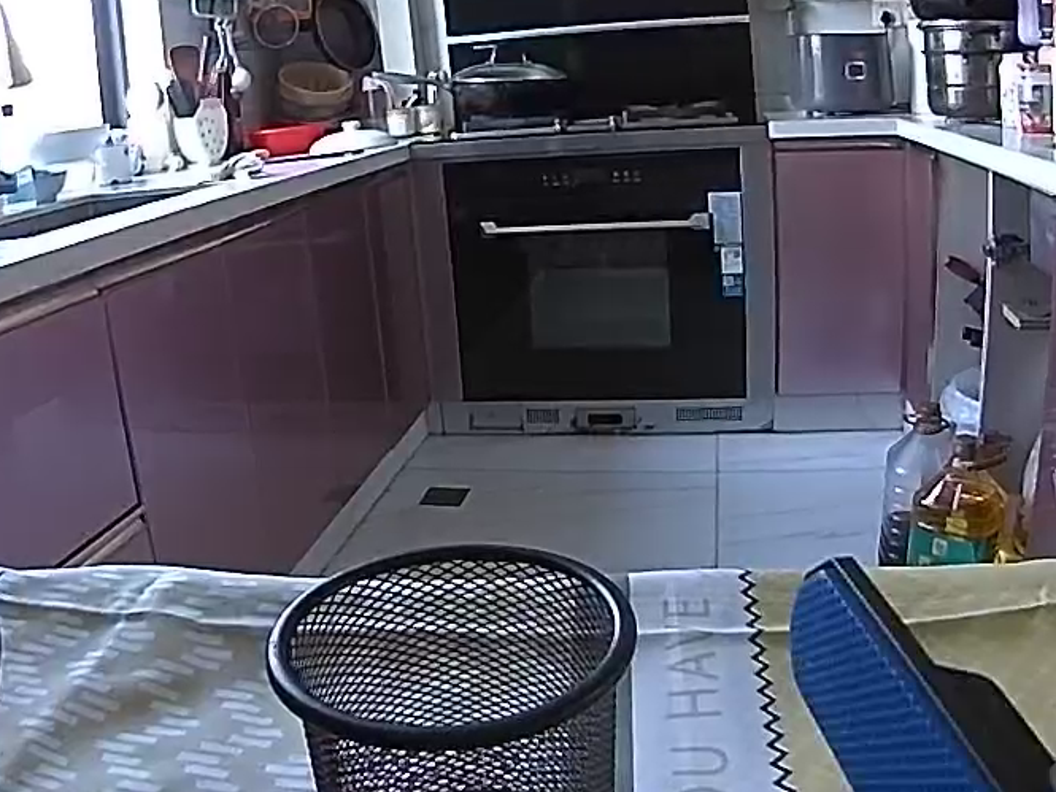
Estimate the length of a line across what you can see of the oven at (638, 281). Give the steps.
Physical span ≈ 82.4 cm
Endpoints: (444, 287), (770, 277)
Span in pixels = √((770 − 444)² + (287 − 277)²) = 326 px
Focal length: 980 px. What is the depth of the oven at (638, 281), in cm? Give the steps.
Distance = focal length × physical span / span in pixels = 980 × 82.4 / 326 = 247.7 cm
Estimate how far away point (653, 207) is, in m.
2.303
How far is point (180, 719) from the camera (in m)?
0.346
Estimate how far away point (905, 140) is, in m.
2.053
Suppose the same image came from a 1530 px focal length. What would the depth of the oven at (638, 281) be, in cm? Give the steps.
Distance = focal length × physical span / span in pixels = 1530 × 82.4 / 326 = 386.7 cm
